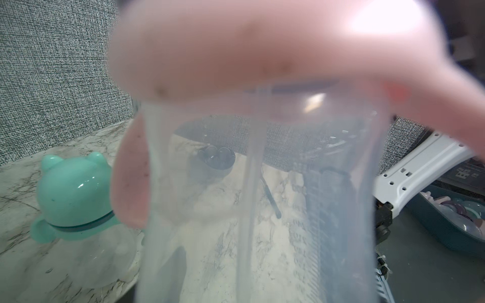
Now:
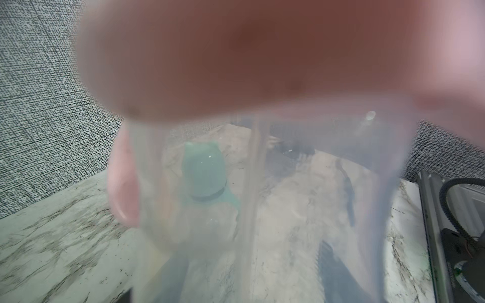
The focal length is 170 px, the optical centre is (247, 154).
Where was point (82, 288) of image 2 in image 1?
out of view
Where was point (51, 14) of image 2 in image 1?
out of view
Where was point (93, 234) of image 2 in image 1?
out of view
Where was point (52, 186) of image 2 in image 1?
out of view
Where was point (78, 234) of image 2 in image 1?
out of view
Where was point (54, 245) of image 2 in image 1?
out of view
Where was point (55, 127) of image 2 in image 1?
out of view
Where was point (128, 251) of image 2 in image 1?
out of view
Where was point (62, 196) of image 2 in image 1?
out of view
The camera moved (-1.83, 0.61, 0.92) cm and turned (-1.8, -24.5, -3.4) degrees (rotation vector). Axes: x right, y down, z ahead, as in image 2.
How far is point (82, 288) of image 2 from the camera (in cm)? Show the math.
Match in image 1: out of view, so can't triangulate
Depth by eye ≈ 24.6 cm
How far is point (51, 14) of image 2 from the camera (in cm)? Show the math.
Match in image 1: out of view, so can't triangulate
Depth by eye ≈ 32.7 cm
